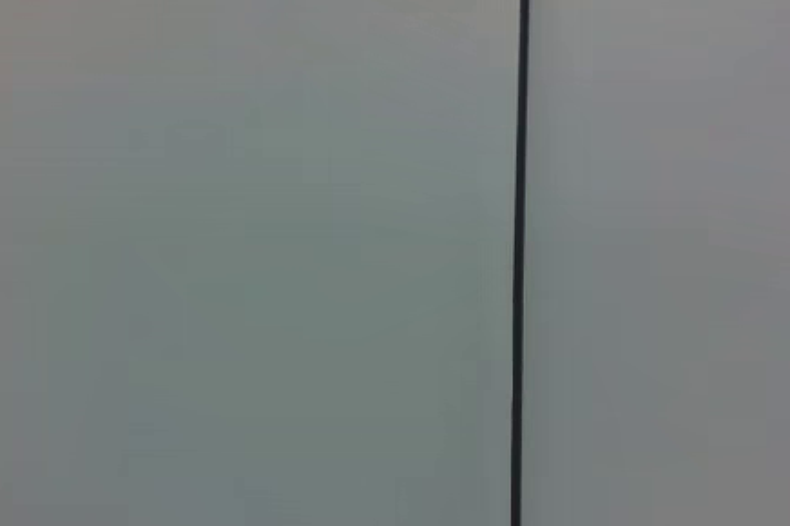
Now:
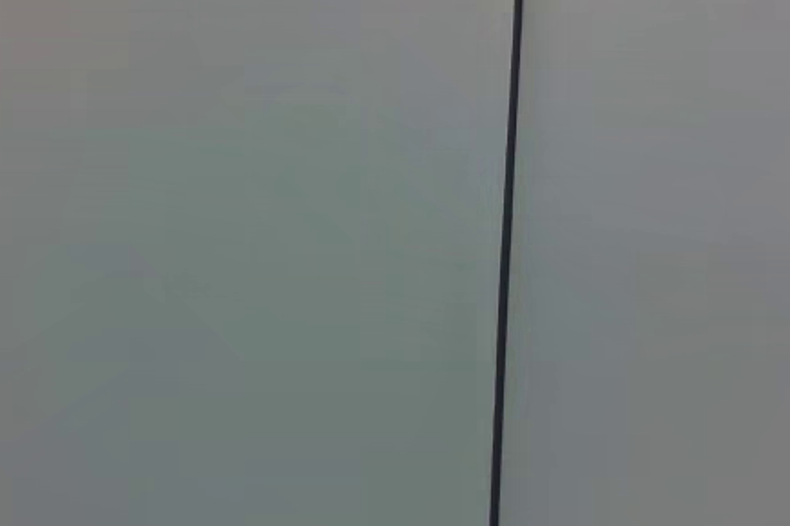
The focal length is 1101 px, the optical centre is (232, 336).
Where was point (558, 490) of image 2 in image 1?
[585, 490]
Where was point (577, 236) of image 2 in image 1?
[597, 210]
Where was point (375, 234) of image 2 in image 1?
[376, 214]
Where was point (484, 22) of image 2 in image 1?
out of view
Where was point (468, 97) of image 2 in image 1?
[473, 61]
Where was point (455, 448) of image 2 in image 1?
[469, 447]
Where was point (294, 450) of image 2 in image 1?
[292, 453]
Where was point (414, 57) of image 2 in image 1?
[412, 19]
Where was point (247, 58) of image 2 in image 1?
[230, 25]
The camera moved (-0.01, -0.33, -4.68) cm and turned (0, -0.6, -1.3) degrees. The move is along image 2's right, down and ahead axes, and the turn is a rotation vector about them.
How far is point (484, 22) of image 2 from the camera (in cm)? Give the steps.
Same point in image 1: out of view, so can't triangulate
Depth ~ 53.3 cm
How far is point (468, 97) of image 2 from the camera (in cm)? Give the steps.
Same point in image 1: (473, 61)
Lens distortion: small
With the camera's turn undone = (473, 61) rotated by (0, 0.6, 1.3) degrees = (491, 66)
Parallax in y = 66 - 97 = -31 px
Pixels from centre = 66 - 336 = -270 px
Depth = (focal length * move down - pixels from centre * move ahead) / parallax = (1101 * (-0.33) - (-270) * (-4.68)) / (-31) = (-363.33 - 1263.6) / (-31) = -1626.93 / (-31) = 52.5 cm
